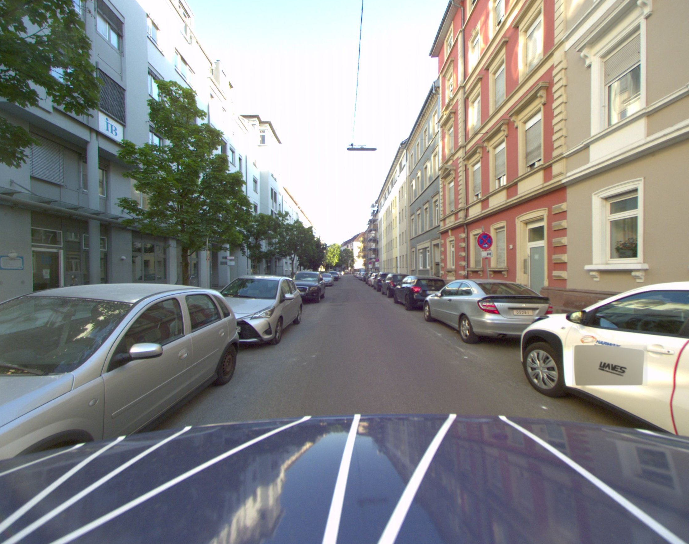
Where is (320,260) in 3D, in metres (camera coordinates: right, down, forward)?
(-3.59, -1.86, 45.61)

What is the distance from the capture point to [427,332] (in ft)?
25.6

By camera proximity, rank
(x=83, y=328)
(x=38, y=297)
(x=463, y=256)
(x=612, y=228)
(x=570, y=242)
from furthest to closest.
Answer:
(x=463, y=256), (x=38, y=297), (x=570, y=242), (x=612, y=228), (x=83, y=328)

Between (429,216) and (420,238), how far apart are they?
10.3ft

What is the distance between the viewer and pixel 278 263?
1635 inches

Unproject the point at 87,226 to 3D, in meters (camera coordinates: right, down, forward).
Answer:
(-9.85, -1.75, 11.41)

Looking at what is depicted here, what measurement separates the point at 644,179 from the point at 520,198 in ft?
14.8

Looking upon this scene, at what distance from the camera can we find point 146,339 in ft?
9.17

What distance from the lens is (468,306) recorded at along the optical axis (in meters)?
6.03

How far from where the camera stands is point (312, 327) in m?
8.97

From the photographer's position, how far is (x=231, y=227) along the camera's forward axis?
1111 centimetres

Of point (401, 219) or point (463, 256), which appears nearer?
point (463, 256)

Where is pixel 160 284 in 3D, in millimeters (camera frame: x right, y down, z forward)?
(-9751, 669, 15592)

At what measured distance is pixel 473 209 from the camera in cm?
1474

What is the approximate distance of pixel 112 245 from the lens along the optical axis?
40.6ft

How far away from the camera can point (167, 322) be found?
3019 millimetres

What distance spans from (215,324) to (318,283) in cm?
1174

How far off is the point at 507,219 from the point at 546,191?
276 cm

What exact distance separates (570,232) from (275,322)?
8.94m

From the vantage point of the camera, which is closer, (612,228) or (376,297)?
(612,228)

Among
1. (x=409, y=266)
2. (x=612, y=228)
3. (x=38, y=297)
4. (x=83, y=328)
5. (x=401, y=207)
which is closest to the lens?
(x=83, y=328)

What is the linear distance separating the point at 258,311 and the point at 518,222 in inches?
407
